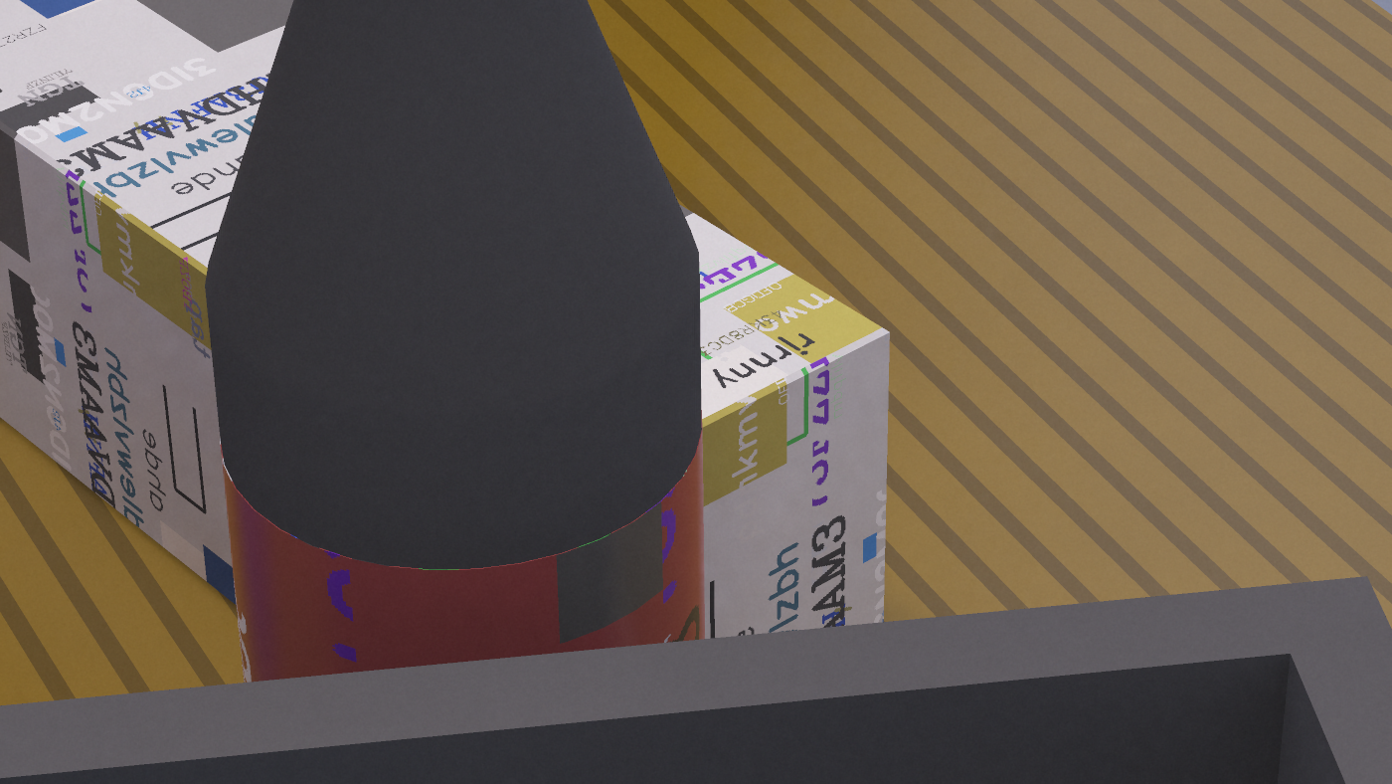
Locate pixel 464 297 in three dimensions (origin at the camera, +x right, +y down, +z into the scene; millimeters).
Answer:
(-26, -11, 436)

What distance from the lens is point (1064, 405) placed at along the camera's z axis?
0.680m

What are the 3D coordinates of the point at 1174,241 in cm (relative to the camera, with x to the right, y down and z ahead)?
(9.1, -2.8, 72.4)

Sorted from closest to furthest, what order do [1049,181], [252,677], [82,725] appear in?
[82,725] < [252,677] < [1049,181]

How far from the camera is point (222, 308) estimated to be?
1.488 ft

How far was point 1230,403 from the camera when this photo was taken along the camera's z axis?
68.0 cm

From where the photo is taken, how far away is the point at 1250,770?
1.426 ft

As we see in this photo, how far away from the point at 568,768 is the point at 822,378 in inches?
6.43

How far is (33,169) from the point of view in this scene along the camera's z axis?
2.063 ft

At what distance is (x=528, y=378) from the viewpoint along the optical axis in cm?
44.1

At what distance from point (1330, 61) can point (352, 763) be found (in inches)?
16.28

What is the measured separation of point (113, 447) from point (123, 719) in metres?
0.233

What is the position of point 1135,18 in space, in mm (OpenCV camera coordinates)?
(91, -78, 794)

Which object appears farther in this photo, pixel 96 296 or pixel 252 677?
pixel 96 296

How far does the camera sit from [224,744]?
1.360 feet

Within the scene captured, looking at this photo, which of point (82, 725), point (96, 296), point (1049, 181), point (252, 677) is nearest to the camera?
point (82, 725)

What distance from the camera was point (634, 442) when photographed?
454mm

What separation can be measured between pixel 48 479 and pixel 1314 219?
0.801ft

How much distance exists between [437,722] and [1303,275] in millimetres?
333

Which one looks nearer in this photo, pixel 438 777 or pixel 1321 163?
pixel 438 777

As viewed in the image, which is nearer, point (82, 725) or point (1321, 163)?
point (82, 725)

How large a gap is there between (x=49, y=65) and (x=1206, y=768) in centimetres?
29.0

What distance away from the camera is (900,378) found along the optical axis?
2.254ft
